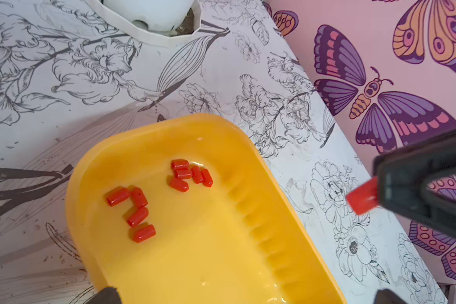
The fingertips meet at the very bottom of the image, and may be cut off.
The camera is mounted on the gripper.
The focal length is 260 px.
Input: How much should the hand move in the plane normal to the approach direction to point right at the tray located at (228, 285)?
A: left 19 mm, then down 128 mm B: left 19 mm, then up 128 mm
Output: A
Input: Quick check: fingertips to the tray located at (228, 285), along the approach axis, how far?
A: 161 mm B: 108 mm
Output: B
